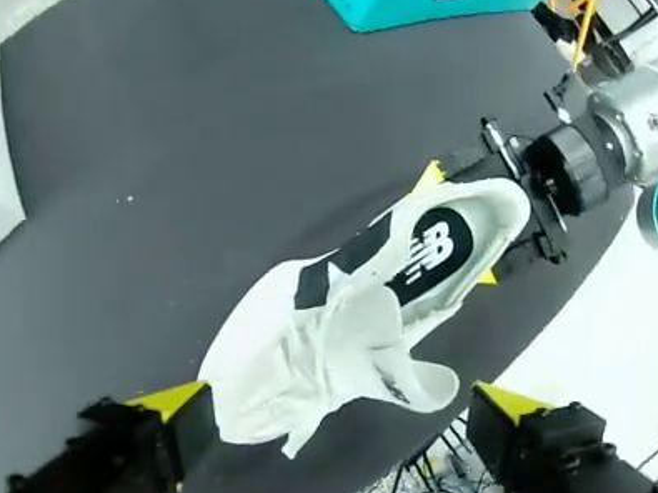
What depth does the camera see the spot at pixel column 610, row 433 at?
1293 mm

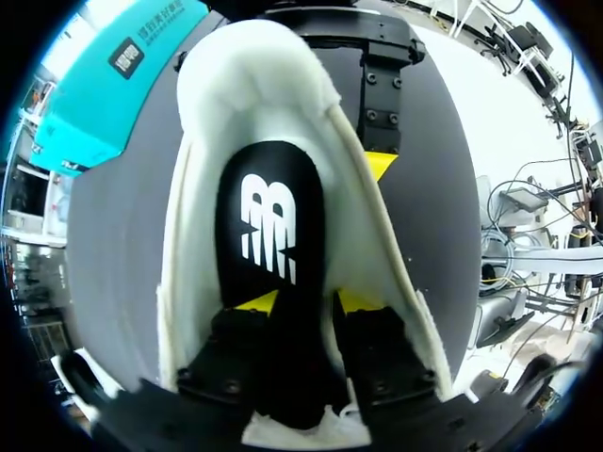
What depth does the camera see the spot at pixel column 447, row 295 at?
128 mm

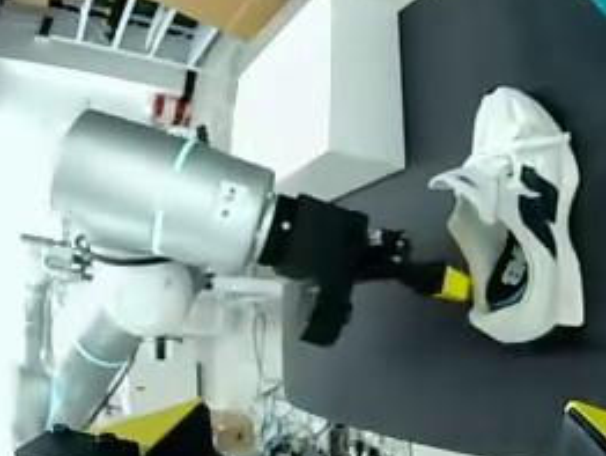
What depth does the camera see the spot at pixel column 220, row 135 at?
4196 mm

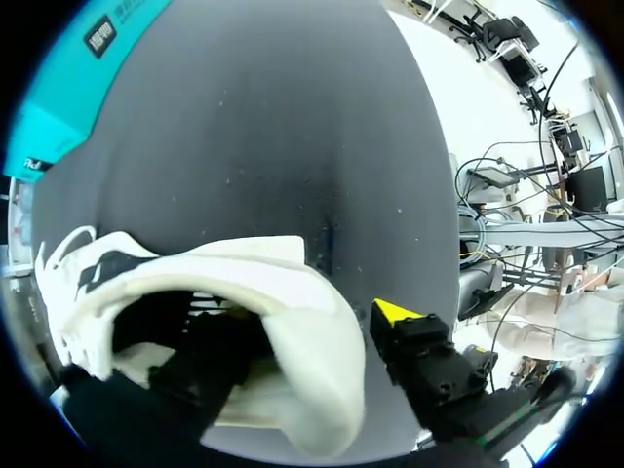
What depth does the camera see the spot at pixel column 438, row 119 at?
178 mm

